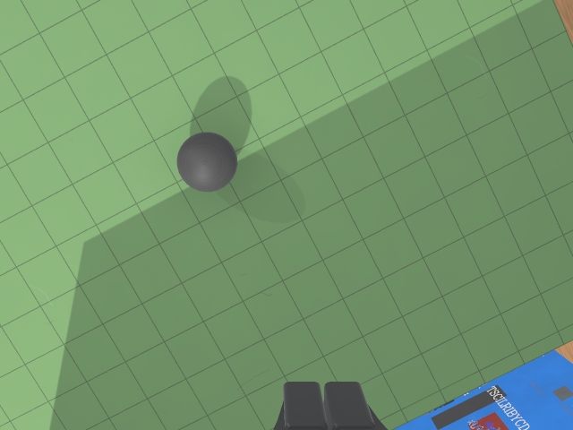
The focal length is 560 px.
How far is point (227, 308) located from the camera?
43.6 centimetres

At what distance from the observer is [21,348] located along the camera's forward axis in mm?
436

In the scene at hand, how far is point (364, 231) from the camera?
43.0cm

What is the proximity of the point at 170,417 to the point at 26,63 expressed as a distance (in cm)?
29.2

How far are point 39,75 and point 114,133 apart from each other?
6.7 centimetres

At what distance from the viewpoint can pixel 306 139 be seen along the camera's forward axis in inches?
16.48

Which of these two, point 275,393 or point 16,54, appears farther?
point 275,393

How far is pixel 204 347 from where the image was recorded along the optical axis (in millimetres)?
440

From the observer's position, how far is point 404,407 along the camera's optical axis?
1.481 ft

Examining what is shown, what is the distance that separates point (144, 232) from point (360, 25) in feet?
0.731

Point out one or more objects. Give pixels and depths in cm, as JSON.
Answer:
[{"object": "ball", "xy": [207, 161], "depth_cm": 37.7}]

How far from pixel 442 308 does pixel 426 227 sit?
0.220 ft

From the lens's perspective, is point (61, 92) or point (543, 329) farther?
point (543, 329)

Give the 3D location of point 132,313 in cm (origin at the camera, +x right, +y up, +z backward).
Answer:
(-12.0, -7.7, -43.4)

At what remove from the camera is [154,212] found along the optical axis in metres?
0.424

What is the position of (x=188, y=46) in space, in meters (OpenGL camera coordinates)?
(-0.071, 0.123, -0.407)

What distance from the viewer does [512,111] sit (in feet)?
1.377
